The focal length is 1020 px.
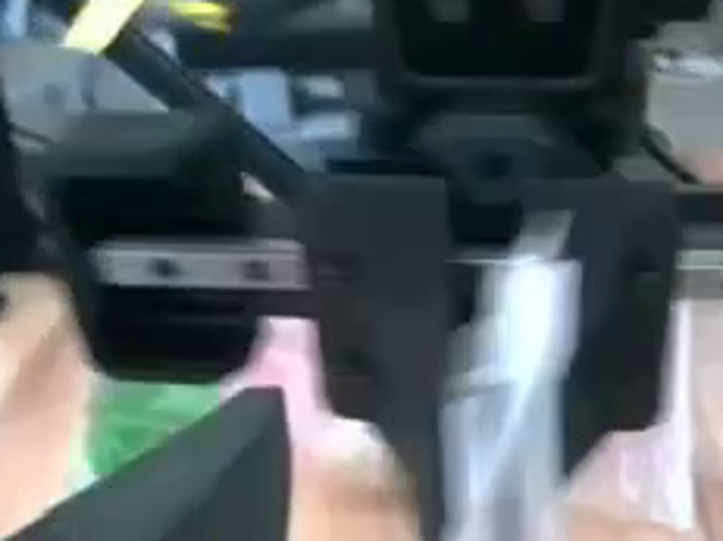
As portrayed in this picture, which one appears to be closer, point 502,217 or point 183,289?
point 502,217

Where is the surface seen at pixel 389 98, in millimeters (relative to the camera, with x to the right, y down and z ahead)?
(6, -36, 213)

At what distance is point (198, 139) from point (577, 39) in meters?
0.080

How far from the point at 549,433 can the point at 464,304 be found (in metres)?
0.028

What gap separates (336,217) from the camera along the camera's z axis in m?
0.190

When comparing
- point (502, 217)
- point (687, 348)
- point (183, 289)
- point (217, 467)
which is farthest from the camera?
point (687, 348)

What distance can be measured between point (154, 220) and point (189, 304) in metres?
0.025

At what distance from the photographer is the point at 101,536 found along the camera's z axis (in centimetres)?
7.3

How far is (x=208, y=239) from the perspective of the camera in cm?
22.1

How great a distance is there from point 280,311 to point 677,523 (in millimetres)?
252

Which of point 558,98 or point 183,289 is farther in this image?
point 183,289

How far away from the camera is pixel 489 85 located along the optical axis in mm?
207

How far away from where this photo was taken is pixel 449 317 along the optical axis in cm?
18.3

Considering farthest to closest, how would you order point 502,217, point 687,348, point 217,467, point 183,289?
point 687,348
point 183,289
point 502,217
point 217,467

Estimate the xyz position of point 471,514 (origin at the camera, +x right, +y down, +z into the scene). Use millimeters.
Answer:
(18, 38, 160)

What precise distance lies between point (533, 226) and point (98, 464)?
0.315 metres

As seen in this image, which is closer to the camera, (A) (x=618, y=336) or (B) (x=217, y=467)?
(B) (x=217, y=467)

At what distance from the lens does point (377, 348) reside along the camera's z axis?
0.185m

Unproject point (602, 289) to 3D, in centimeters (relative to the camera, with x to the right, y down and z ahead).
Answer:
(4.6, 0.4, 19.1)

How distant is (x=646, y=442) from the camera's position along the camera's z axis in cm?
44.5

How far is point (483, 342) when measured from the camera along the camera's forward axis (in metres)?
0.179

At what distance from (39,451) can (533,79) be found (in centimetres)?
36.1

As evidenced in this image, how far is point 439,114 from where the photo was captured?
212mm
